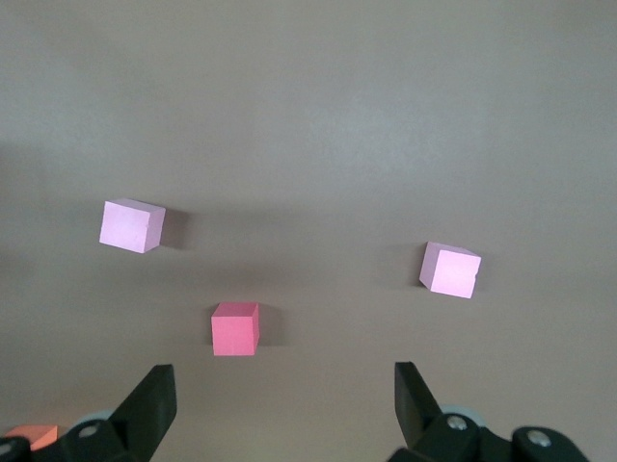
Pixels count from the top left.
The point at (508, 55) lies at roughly 21in from the camera.
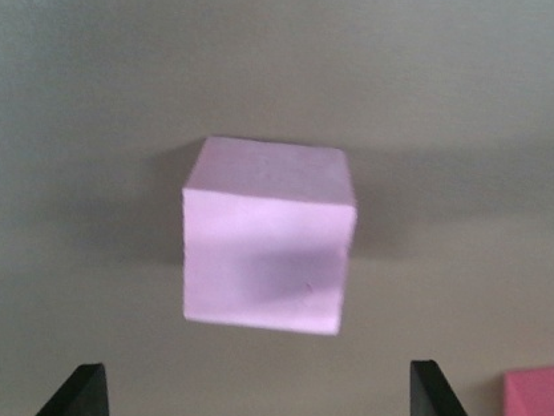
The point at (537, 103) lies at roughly 9in from the camera.
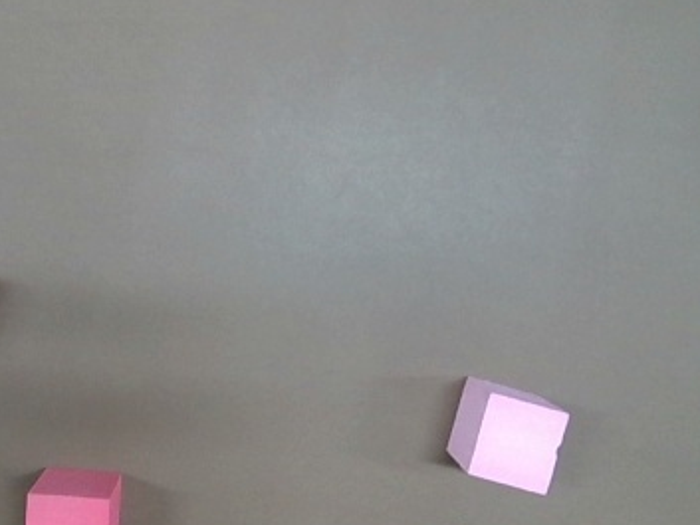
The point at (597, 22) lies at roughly 24in from the camera.
